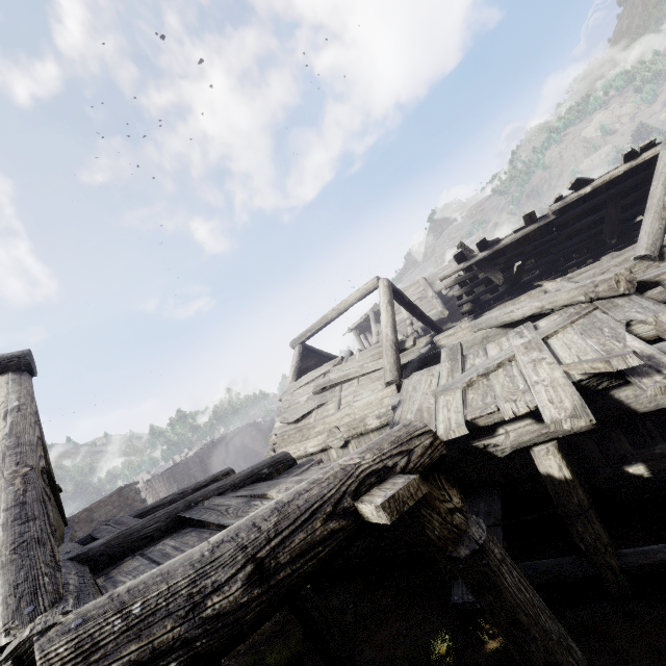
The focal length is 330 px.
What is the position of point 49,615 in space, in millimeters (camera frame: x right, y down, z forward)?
(-1152, 1148, 1353)

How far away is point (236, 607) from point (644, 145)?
13531mm

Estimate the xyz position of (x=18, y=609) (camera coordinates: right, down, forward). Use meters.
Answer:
(-1.34, 1.17, 1.42)

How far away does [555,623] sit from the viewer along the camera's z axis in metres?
2.50

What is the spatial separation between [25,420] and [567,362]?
6.85 meters

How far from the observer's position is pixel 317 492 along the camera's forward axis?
1941 millimetres

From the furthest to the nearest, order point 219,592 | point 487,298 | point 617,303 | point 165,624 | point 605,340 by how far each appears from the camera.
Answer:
point 487,298, point 617,303, point 605,340, point 219,592, point 165,624

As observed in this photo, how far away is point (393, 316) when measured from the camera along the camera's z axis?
10.4 m

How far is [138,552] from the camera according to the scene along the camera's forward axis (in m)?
2.88

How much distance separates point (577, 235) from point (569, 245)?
1.23ft

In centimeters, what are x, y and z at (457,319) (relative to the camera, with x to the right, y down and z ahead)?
(927, -97, 2481)

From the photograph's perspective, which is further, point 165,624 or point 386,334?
point 386,334

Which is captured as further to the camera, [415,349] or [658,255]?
[415,349]

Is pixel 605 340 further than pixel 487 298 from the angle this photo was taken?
No

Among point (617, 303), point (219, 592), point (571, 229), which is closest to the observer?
point (219, 592)

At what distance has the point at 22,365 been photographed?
4832 millimetres

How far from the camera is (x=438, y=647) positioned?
5387mm

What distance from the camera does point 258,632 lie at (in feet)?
25.9

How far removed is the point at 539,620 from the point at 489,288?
12627mm

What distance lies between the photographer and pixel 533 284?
1391 cm

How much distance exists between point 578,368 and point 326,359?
11867 millimetres

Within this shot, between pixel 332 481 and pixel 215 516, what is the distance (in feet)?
4.39

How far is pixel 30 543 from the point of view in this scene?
181cm
